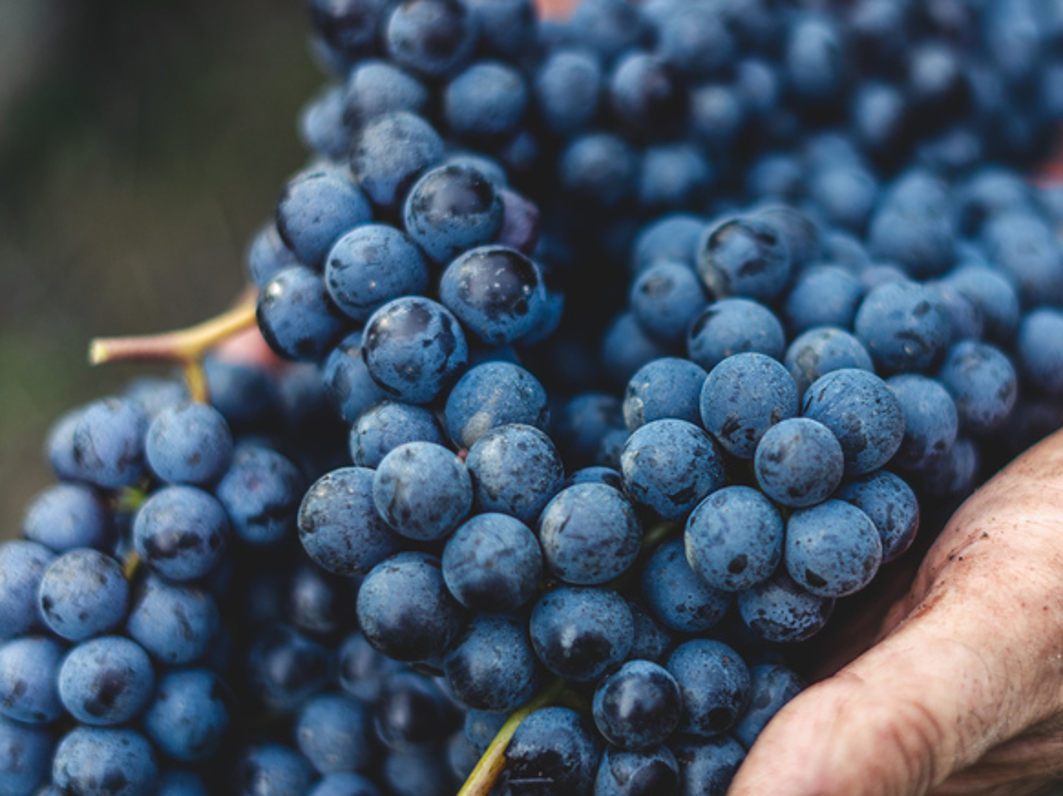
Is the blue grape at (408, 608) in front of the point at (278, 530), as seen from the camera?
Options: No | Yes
Yes
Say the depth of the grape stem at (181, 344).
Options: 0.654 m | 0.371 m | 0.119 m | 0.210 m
0.210 m
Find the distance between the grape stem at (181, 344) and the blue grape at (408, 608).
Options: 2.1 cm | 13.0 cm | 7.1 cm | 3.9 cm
7.1 cm
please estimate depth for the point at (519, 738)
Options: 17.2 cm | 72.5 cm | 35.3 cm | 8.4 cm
17.2 cm
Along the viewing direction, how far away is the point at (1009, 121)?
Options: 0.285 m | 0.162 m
0.285 m
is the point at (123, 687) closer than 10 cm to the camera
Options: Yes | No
No
